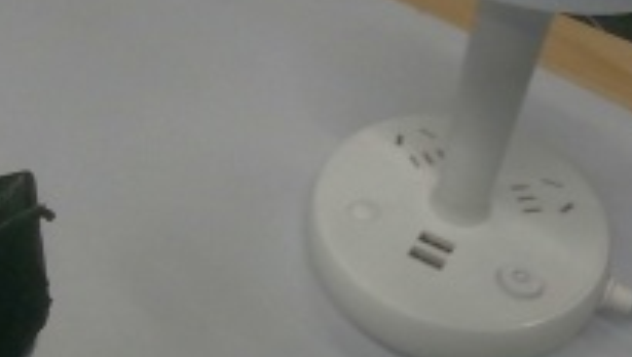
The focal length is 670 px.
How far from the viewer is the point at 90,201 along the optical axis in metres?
0.298

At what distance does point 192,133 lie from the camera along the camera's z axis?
334 millimetres

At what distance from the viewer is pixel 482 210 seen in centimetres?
25.6

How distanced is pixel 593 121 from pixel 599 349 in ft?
0.467

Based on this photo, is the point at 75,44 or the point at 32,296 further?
the point at 75,44

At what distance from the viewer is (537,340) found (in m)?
0.234

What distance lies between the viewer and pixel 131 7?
0.413 meters

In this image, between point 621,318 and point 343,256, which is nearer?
point 343,256

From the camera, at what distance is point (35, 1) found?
41.2cm

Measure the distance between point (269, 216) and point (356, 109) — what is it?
88 millimetres

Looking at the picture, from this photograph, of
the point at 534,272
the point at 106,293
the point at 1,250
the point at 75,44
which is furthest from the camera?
the point at 75,44

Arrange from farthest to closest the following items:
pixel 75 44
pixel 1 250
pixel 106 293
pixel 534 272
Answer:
pixel 75 44, pixel 106 293, pixel 534 272, pixel 1 250

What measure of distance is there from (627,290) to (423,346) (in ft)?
0.264

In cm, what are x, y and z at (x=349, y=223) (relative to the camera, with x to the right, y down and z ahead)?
(1.3, 1.7, 25.9)

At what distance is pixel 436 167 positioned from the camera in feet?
0.922

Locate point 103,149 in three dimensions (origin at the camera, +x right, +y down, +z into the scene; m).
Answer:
(-0.103, -0.014, 0.322)

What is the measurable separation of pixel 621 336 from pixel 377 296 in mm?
102

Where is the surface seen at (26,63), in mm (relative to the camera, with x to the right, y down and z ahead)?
(-162, -65, 367)

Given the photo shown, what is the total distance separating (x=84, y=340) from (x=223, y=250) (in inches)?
2.58

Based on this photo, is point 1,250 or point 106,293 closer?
point 1,250

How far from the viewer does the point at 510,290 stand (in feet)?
0.781

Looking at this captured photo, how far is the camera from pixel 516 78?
21.5cm

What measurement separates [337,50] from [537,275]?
0.195m
